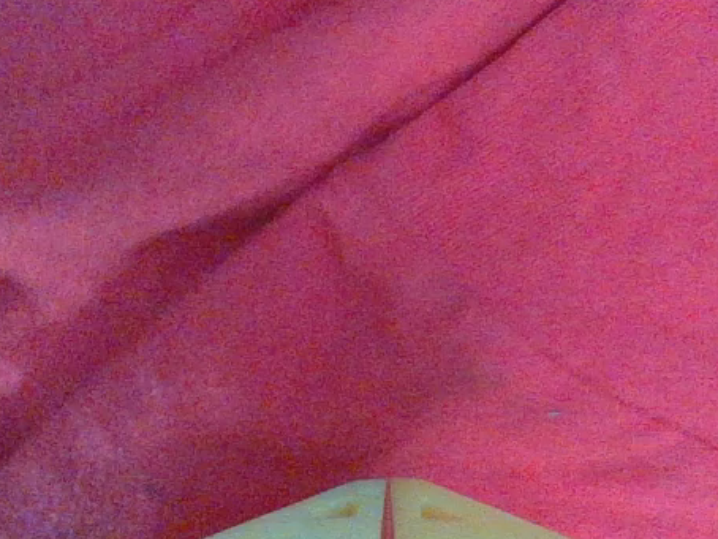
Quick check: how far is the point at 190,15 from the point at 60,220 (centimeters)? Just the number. 3.3
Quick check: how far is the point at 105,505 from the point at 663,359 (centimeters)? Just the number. 9.3
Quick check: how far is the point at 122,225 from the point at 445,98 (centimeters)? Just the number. 5.0
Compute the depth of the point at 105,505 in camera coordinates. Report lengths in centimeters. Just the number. 9.5
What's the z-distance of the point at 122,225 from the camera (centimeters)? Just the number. 8.9
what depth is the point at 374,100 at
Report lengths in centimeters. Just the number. 9.0
